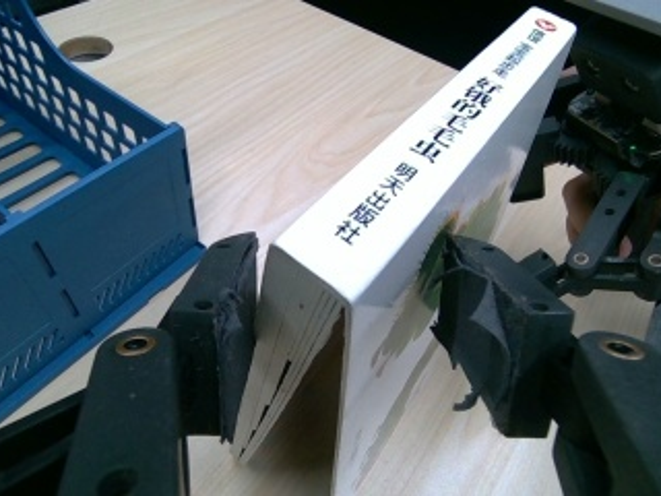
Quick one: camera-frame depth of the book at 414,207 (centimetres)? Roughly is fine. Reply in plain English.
The distance from the camera to the book at 414,207 is 9 centimetres.
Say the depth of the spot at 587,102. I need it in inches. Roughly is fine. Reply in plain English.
The camera is separated from the spot at 587,102 by 8 inches.
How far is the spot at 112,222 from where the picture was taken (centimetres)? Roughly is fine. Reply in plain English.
The estimated depth of the spot at 112,222 from the camera is 21 centimetres.
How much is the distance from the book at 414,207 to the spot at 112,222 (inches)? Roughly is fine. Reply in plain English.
distance from the book at 414,207 to the spot at 112,222 is roughly 7 inches
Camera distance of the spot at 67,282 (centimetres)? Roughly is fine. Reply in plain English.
The range from the camera to the spot at 67,282 is 21 centimetres.
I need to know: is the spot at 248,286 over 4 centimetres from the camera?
yes
